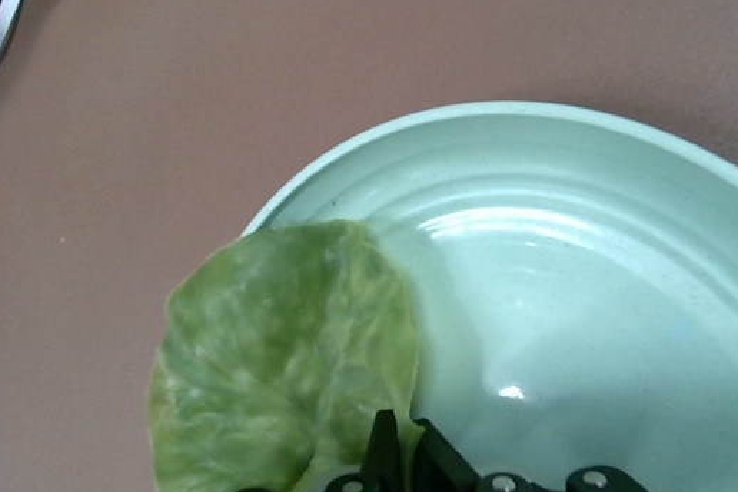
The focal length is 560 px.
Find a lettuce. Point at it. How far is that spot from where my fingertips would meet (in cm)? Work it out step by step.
Where the fingertips would meet: at (411, 439), depth ~ 16.4 cm
Lettuce: at (291, 342), depth ~ 15.1 cm
Ahead = object depth - fingertip depth = 15.1 - 16.4 = -1.3 cm
Right of the fingertips ~ -3.2 cm
Down from the fingertips ~ -3.1 cm
Total distance = sqrt(ahead**2 + right**2 + down**2) = sqrt((-1.3)**2 + (-3.2)**2 + (-3.1)**2) = 4.6 cm
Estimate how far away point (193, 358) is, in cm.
15.2
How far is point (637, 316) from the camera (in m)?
0.131
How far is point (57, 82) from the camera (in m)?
0.262
